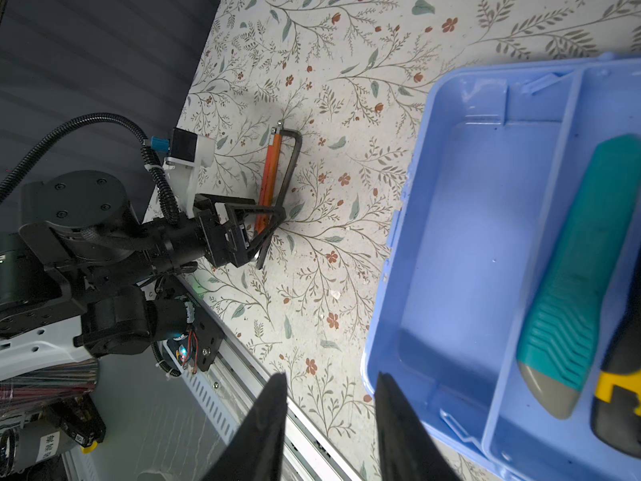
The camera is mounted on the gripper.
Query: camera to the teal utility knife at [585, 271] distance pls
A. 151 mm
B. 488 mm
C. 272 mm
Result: A.
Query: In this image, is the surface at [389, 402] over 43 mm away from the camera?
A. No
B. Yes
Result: B.
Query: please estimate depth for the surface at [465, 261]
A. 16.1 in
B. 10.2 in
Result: B.
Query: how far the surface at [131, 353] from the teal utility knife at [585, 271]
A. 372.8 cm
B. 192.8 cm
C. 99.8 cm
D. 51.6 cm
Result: D.
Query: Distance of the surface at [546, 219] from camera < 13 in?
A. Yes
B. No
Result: A.
